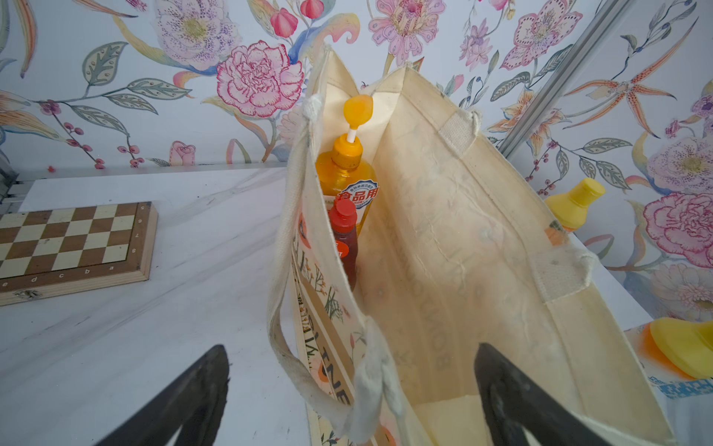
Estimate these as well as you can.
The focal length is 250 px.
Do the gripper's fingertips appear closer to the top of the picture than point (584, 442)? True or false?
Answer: True
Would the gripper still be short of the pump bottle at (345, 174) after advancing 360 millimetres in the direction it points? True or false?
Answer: False
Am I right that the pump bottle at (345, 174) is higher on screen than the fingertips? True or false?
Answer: True
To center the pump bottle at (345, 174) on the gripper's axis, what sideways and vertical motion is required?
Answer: Left: 8 millimetres and up: 1 millimetre
